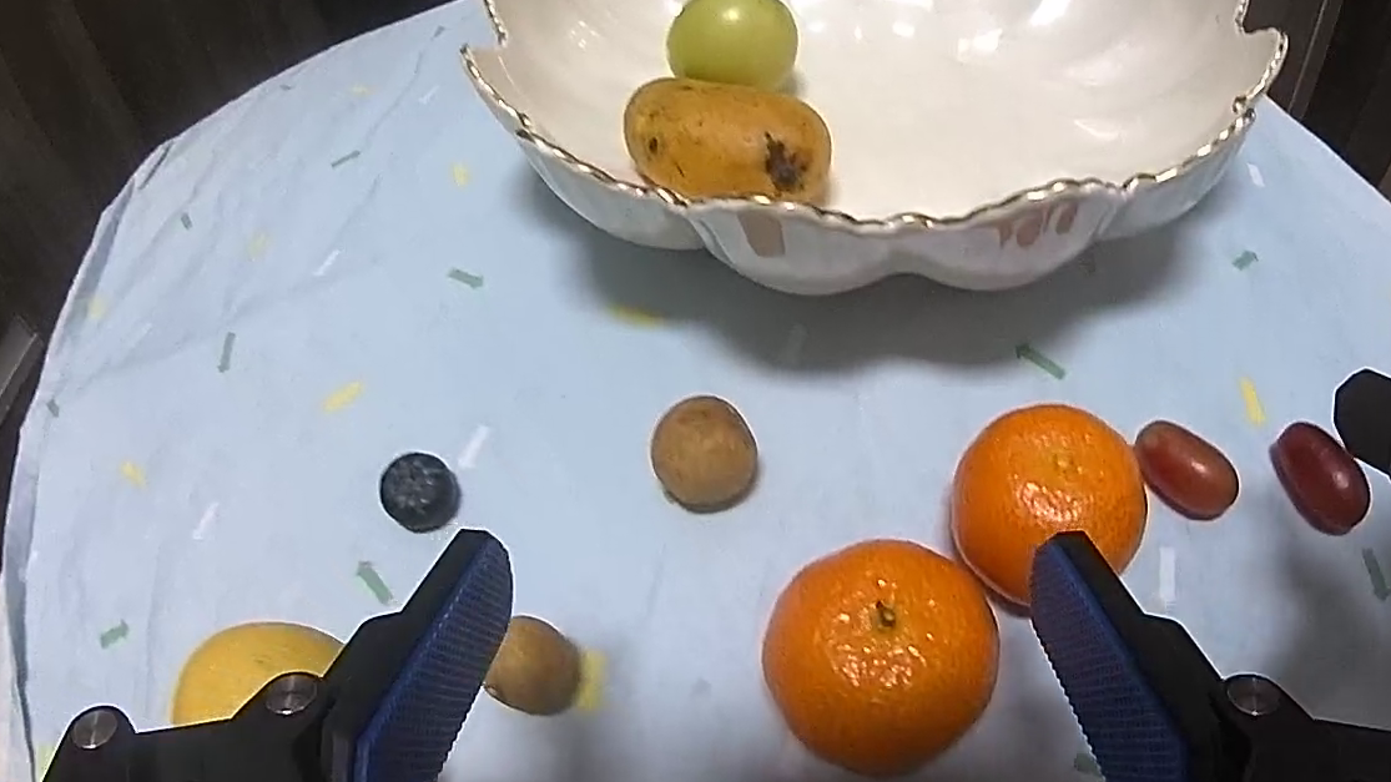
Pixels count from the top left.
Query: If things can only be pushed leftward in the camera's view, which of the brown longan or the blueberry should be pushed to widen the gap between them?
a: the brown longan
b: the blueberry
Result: b
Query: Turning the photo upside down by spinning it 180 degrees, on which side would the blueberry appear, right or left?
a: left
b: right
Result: b
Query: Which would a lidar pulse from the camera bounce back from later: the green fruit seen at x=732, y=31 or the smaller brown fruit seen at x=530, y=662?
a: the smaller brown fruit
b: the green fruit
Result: b
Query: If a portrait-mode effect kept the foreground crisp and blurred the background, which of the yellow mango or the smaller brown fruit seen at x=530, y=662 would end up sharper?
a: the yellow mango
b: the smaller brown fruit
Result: b
